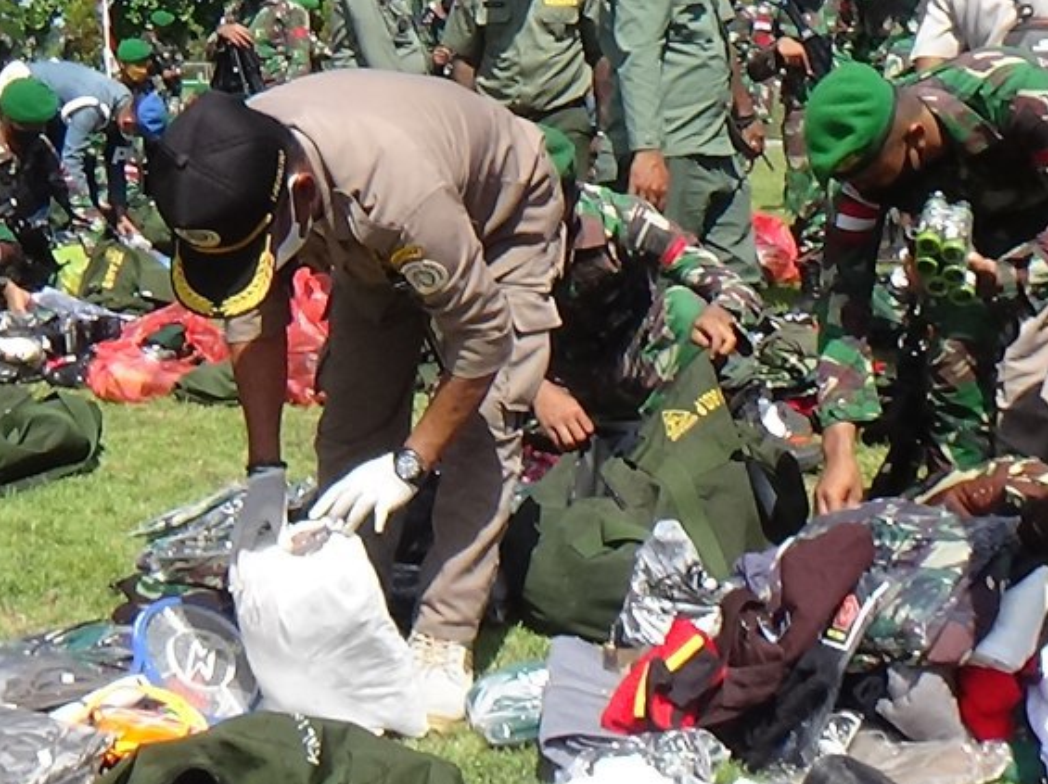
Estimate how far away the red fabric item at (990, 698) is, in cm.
296.1
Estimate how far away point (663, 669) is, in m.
3.096
